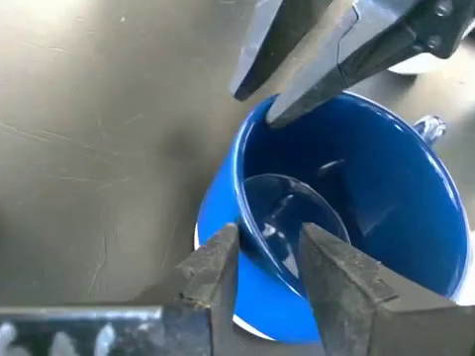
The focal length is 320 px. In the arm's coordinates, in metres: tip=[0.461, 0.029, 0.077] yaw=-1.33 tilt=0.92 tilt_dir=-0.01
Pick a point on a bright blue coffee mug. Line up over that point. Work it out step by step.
Bright blue coffee mug: at (356, 198)
Spot straight below the gripper: (220, 282)
Offset right in the image ≈ 0.060 m
Offset up in the image ≈ 0.037 m
Image right, in the arm's axes = (cos(yaw), sin(yaw)) = (cos(-1.33), sin(-1.33)) = (0.238, -0.971)
Image up, in the arm's axes = (-sin(yaw), cos(yaw)) = (0.971, 0.238)
Move = offset right · image right + offset up · image up = 0.060 · (0.238, -0.971) + 0.037 · (0.971, 0.238) = (0.050, -0.049) m
Goal = tip + move = (0.461, 0.029) + (0.050, -0.049) = (0.511, -0.020) m
Length of the move = √(0.050² + (-0.049)²) = 0.070 m
Lined up already (within 0.02 m)? 0.070 ≥ 0.02, so no
